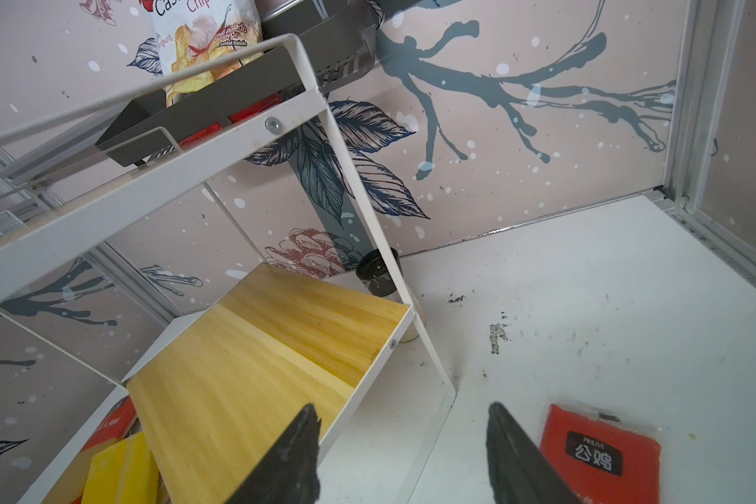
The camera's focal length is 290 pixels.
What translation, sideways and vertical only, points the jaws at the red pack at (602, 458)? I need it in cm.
16.8 cm right; 16.4 cm down

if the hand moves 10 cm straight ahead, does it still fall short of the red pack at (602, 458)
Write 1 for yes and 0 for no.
0

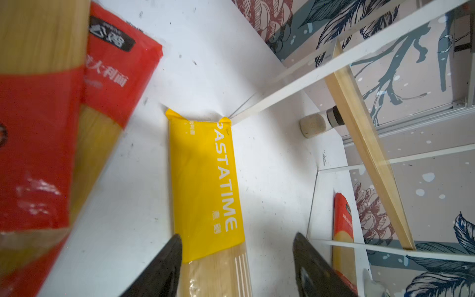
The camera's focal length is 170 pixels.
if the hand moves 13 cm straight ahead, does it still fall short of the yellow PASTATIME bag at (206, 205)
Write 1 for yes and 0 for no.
0

